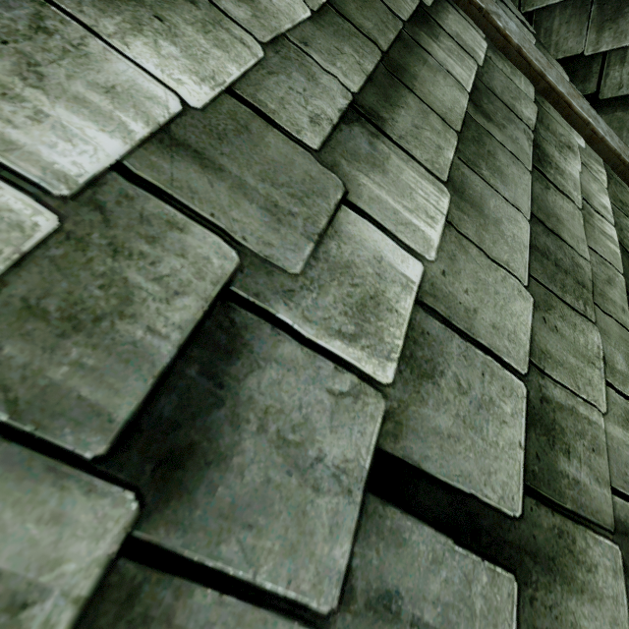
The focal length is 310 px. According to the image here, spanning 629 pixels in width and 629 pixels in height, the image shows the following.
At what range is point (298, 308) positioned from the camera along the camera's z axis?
1.25m

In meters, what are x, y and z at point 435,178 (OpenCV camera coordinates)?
(0.78, -0.88, 2.03)

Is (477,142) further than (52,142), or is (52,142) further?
(477,142)

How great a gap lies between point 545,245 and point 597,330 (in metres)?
0.74

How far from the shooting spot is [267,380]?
1092 mm

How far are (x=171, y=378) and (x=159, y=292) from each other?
28 centimetres

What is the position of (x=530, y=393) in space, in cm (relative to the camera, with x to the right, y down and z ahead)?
(119, 44, 174)

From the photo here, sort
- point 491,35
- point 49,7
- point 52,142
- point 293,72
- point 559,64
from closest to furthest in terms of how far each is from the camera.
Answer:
point 52,142 → point 49,7 → point 293,72 → point 491,35 → point 559,64

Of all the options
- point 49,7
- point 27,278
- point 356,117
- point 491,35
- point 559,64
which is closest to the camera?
point 27,278

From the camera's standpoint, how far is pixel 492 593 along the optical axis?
1.22 m

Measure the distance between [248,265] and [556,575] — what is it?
1.90 meters

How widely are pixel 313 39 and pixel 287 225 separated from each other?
4.73 feet

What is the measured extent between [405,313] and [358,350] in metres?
0.36

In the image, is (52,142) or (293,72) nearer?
(52,142)

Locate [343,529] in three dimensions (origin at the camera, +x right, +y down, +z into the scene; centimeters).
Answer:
(10, 71, 104)

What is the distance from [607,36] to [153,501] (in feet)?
23.8

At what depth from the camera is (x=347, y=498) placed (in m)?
1.08

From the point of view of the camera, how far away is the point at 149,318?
982 mm

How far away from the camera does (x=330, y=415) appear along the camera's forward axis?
45.4 inches

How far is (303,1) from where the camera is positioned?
202 centimetres

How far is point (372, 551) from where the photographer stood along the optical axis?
1.06 meters

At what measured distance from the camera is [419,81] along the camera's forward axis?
2.41 meters

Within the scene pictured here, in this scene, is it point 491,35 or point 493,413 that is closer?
point 493,413
